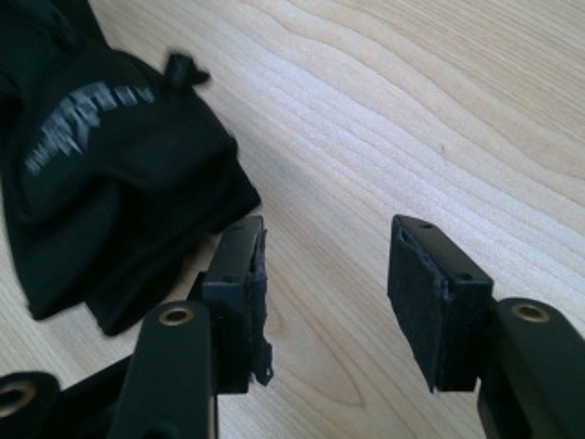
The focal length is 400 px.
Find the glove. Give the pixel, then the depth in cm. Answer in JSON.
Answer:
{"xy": [90, 183], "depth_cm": 12.5}

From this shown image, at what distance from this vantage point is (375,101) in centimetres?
18.3

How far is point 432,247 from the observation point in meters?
0.083

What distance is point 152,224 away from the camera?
139 millimetres

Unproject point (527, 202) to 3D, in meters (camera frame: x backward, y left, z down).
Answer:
(-0.163, -0.097, -0.007)

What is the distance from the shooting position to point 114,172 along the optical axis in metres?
0.122

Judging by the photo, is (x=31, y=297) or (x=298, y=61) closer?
(x=31, y=297)

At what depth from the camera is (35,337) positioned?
6.34 inches

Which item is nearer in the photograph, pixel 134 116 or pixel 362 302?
pixel 134 116

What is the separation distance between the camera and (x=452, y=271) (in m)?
0.073

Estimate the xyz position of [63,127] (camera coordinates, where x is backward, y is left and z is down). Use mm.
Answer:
(-124, 72, -29)

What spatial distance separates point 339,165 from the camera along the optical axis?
175mm

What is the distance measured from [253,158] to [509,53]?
0.130 m

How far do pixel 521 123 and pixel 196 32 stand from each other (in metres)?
0.163

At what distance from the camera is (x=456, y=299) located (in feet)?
0.231

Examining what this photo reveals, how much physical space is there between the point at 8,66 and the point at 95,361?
111 mm

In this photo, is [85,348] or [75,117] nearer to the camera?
[75,117]

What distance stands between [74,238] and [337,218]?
0.098 m
